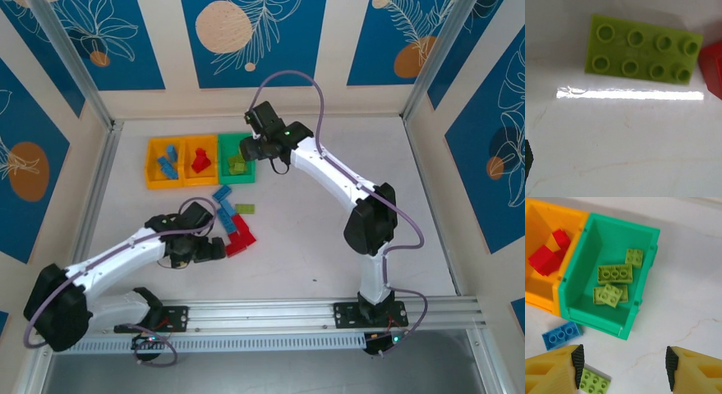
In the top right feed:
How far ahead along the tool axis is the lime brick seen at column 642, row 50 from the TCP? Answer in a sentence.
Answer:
The approach depth from the fingertips to the lime brick seen at column 642, row 50 is about 1.3 inches.
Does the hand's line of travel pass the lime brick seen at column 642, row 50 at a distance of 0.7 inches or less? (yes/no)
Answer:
no
